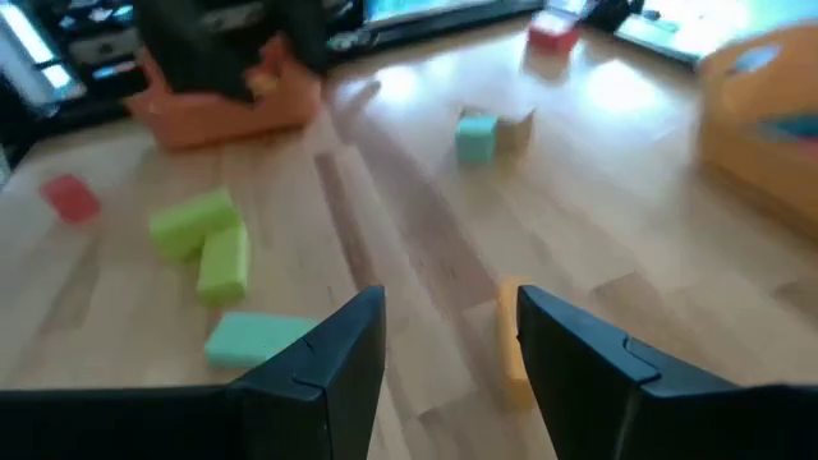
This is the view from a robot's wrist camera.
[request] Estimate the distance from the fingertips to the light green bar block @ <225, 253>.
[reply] I'd put it at 23.6 cm.
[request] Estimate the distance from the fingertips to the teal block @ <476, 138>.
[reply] I'd put it at 26.3 cm.
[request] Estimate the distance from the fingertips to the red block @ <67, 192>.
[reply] I'd put it at 40.6 cm.
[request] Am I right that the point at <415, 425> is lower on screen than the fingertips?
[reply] Yes.
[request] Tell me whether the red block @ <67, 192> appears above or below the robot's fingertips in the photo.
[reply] In the photo, the red block @ <67, 192> is above the robot's fingertips.
